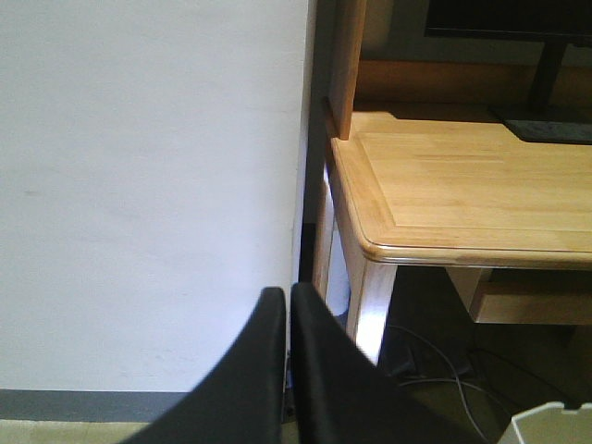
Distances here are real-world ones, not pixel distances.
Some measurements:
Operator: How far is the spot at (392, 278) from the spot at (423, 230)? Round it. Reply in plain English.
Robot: ~6 centimeters
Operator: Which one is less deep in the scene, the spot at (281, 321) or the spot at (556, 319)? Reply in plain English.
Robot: The spot at (281, 321) is closest.
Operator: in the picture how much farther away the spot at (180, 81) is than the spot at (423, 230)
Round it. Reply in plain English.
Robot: Estimated 18 centimeters.
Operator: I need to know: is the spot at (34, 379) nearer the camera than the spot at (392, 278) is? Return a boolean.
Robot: False
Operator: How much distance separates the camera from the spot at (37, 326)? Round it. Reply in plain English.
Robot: 94 centimeters.
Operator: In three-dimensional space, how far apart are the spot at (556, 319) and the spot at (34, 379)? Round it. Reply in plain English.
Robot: The distance is about 103 centimeters.
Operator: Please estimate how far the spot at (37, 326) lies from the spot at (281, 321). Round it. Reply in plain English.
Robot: Best guess: 101 centimeters.
